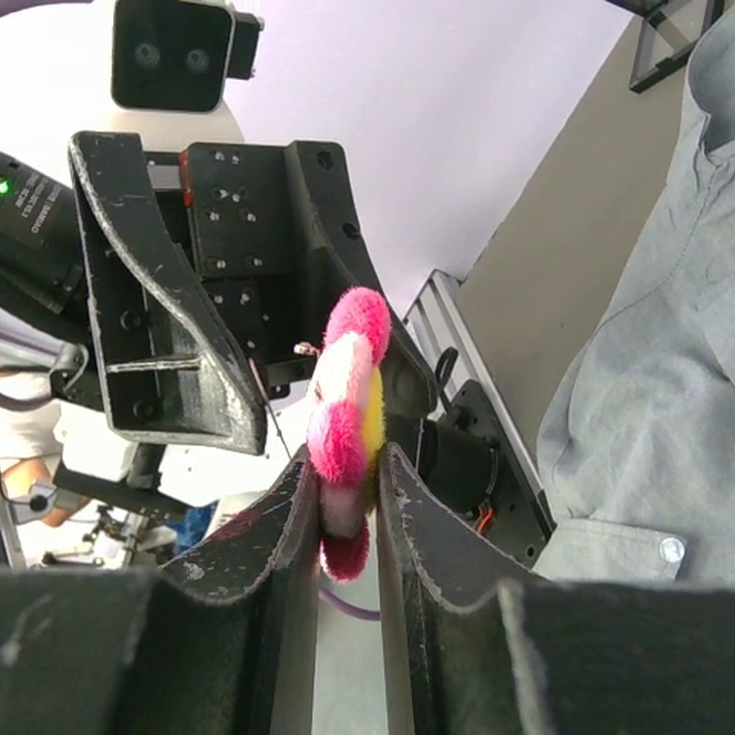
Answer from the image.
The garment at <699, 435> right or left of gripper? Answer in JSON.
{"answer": "right"}
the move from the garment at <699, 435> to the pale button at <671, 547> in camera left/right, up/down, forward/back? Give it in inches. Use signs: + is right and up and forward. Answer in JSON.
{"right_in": -0.7, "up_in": -2.1, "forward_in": -0.3}
